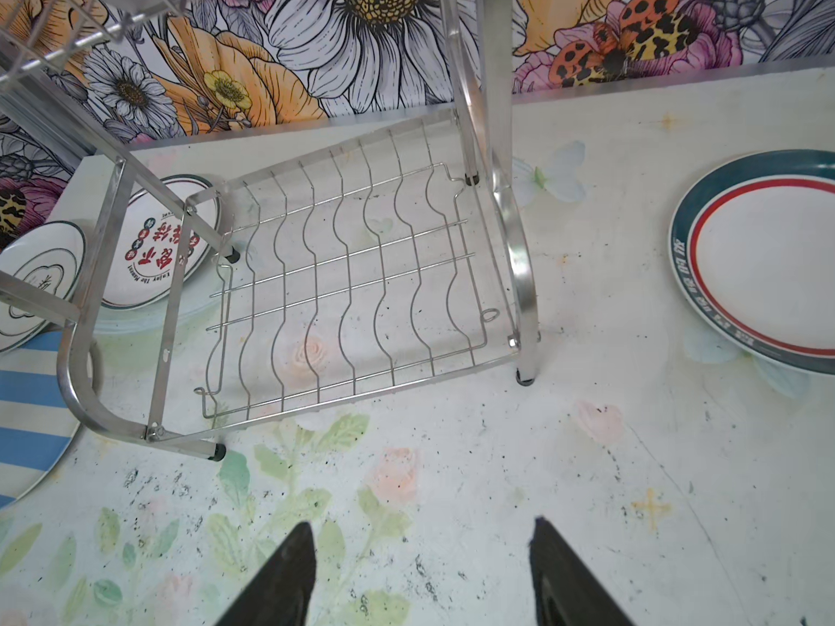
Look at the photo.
The approach depth from the fingertips to the pale plate @ column 811, row 241 is about 252 mm.
To bring the tool in line with the pale plate @ column 811, row 241, nudge it right.
The gripper's vertical error to the pale plate @ column 811, row 241, expressed in its own frame, is 10 mm up.
